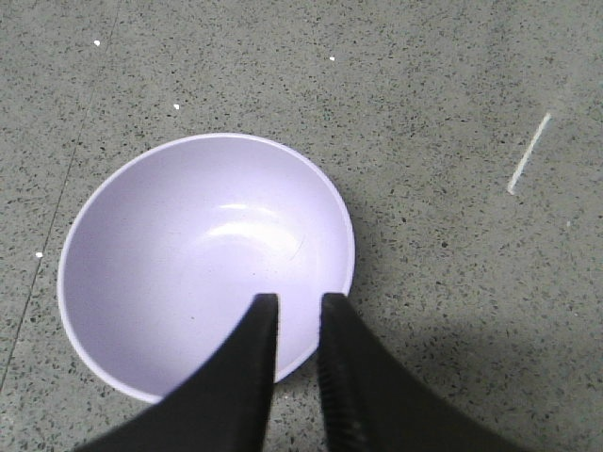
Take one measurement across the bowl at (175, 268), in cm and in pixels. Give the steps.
Physical span: about 13.1 cm
Opposite edges: (58, 289), (353, 237)
Span in the image = sqrt((353 - 58)^2 + (289 - 237)^2) = 300 px
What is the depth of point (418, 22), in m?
0.373
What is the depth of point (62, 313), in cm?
20.0
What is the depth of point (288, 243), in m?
0.256
